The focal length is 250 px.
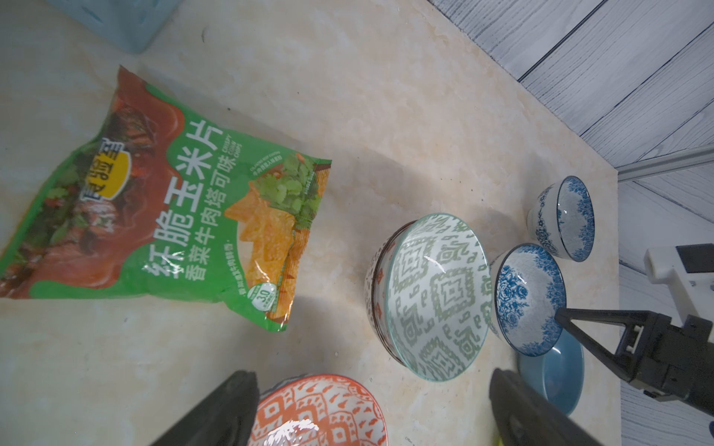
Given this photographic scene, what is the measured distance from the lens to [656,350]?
221mm

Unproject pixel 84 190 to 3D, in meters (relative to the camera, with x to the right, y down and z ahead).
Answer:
(-0.144, -0.022, 0.128)

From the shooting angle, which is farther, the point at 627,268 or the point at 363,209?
the point at 627,268

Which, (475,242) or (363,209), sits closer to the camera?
(475,242)

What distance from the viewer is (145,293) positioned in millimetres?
145

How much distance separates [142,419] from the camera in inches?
6.19

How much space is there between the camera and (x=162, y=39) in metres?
0.176

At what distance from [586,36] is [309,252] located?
0.481 metres

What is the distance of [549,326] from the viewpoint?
0.948ft

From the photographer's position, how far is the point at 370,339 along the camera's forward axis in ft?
0.795

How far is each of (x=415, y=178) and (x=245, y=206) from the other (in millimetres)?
191

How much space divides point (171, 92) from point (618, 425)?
0.902m

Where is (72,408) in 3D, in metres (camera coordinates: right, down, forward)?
(-0.168, 0.093, 0.143)

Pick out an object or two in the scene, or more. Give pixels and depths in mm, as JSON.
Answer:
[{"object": "white lattice bowl", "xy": [439, 297], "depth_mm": 241}]

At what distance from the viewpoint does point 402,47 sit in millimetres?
291

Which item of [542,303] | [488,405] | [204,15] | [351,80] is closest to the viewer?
[204,15]

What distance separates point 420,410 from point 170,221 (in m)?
0.277

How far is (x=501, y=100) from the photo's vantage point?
38.5 cm
